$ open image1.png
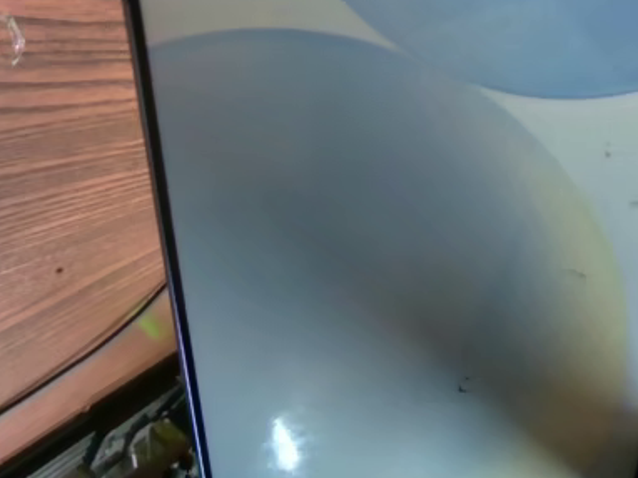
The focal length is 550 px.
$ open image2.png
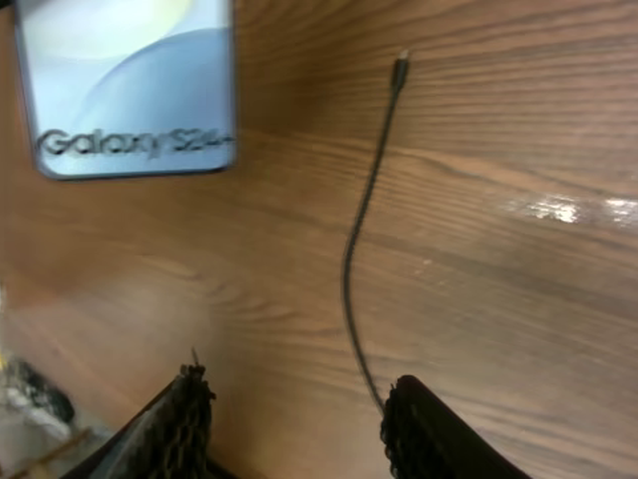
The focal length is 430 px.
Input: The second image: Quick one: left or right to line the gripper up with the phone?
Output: left
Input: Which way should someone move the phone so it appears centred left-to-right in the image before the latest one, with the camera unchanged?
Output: left
